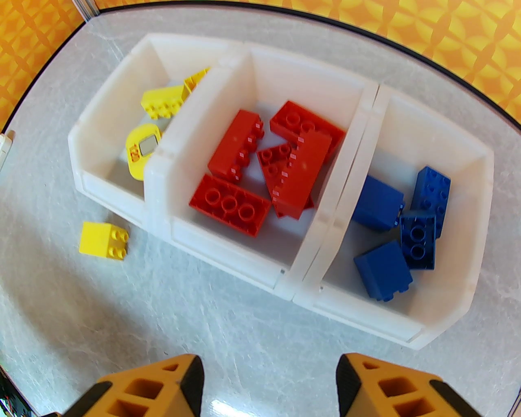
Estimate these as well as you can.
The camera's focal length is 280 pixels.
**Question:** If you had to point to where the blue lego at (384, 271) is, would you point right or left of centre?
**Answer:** right

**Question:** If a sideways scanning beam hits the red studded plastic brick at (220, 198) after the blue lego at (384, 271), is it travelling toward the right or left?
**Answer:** left

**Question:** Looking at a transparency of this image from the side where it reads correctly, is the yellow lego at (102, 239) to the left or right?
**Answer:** left

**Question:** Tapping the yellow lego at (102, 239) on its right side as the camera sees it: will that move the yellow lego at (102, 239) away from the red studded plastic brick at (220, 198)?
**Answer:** yes

